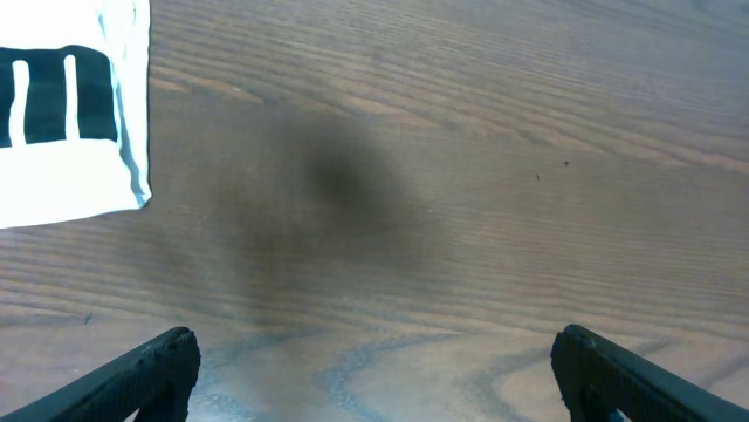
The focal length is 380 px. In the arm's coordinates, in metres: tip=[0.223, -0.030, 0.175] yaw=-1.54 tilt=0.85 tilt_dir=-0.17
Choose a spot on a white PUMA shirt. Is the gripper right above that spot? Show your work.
White PUMA shirt: pixel (64, 182)
Where the gripper would land: (316, 353)
Gap right in the image ~ -0.175 m
Gap up in the image ~ 0.103 m
Image right, in the arm's axes = (cos(yaw), sin(yaw)) = (cos(-1.54), sin(-1.54)) = (0.031, -1.000)
Image up, in the arm's axes = (-sin(yaw), cos(yaw)) = (1.000, 0.031)
Move = gap right * image right + gap up * image up = -0.175 * (0.031, -1.000) + 0.103 * (1.000, 0.031) = (0.098, 0.178) m
Target = tip + move = (0.223, -0.030) + (0.098, 0.178) = (0.321, 0.148) m
Distance to move = sqrt(0.098**2 + 0.178**2) = 0.203 m
Lined up (within 0.02 m)? 0.203 >= 0.02, so no
